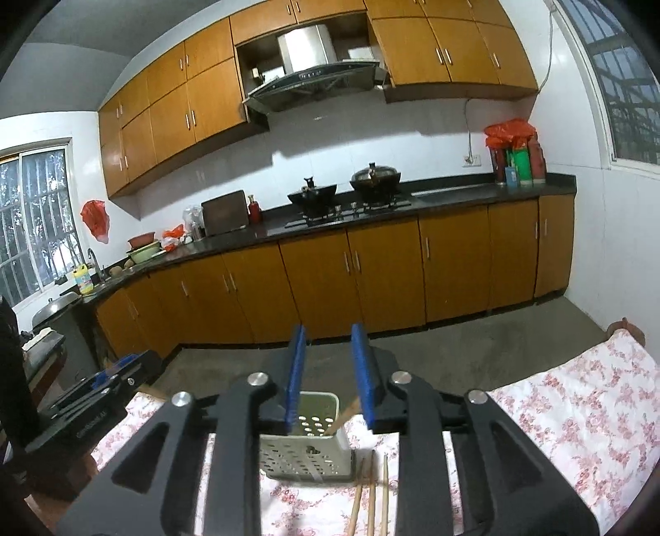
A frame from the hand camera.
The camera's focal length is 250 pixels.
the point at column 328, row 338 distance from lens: 163 cm
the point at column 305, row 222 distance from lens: 149 cm
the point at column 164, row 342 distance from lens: 165 cm
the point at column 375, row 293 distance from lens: 143 cm
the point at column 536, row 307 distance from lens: 129 cm
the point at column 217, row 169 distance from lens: 185 cm
